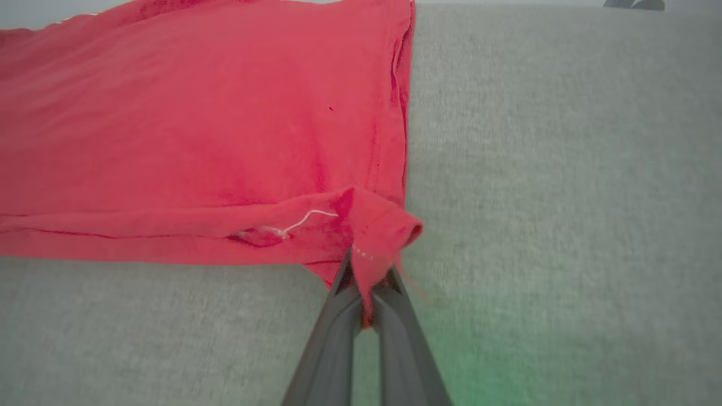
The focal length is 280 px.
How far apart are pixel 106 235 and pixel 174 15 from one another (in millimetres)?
195

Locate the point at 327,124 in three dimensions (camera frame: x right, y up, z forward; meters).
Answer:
(-0.017, 0.042, 0.152)

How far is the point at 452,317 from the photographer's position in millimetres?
113

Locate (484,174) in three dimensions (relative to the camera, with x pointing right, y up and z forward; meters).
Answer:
(0.062, 0.014, 0.138)

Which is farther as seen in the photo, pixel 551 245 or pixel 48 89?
pixel 48 89

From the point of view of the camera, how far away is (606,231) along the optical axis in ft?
0.392

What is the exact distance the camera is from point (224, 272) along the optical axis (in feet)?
0.420

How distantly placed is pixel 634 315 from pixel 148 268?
0.699 feet

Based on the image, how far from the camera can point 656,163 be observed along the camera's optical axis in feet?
0.432

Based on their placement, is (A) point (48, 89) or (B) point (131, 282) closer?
(B) point (131, 282)

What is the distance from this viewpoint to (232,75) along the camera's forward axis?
18.1 centimetres

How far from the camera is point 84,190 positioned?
15.6cm

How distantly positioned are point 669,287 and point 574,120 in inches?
3.53

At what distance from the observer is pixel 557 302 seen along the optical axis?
0.362 ft

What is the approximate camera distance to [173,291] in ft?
0.422

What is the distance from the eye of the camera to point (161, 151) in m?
0.161

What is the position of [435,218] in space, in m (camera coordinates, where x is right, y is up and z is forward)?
(0.036, -0.008, 0.131)

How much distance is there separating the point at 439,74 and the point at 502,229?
0.103 metres

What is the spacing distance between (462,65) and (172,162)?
183 mm

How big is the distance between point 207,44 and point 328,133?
0.132 meters
